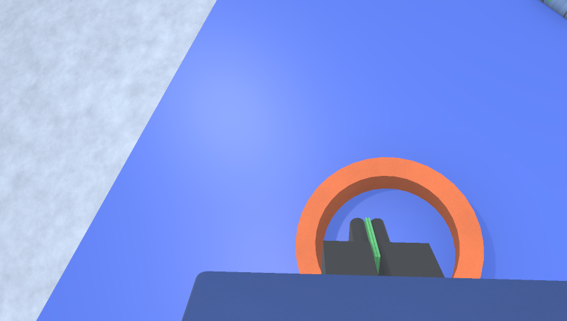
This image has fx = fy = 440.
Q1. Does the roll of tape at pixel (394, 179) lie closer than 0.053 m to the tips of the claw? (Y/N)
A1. N

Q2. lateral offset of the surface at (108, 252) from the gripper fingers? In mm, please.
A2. left: 157

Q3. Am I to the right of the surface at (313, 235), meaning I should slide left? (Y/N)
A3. Y

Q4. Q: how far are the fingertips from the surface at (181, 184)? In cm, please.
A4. 17.8

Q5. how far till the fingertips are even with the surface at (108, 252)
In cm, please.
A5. 10.9

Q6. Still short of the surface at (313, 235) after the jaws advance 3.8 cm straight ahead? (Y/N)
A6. Y

